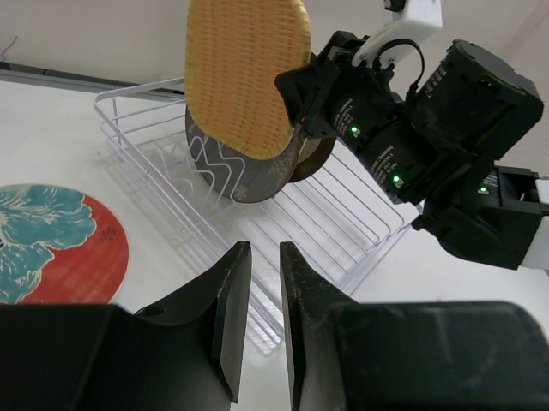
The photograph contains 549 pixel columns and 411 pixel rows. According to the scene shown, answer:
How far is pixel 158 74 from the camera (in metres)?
0.66

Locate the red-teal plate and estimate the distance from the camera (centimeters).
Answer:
(51, 247), 39.1 centimeters

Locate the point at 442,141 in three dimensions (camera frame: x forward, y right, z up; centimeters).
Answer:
(23.7, 11.7, 4.9)

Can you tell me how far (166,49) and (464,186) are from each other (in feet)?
1.90

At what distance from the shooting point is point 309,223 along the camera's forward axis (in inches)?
22.71

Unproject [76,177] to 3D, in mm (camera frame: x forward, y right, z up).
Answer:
(474, -285, 46)

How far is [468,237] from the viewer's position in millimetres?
255

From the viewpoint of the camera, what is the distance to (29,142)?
1.582 feet

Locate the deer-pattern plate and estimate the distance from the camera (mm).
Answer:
[227,171], 516 mm

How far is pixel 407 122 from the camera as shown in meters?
0.27

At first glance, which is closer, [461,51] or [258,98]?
[461,51]

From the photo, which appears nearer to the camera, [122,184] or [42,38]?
[122,184]

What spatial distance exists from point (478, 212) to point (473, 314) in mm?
253

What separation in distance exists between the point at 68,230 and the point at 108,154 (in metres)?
0.16

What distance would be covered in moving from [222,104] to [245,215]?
18.1 cm

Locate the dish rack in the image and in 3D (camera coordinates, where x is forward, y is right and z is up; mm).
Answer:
(343,227), at (598, 118, -31)

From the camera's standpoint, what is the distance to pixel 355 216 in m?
0.62

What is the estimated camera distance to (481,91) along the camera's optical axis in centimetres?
21.3

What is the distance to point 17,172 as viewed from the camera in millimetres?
447

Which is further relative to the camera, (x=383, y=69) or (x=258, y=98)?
(x=258, y=98)
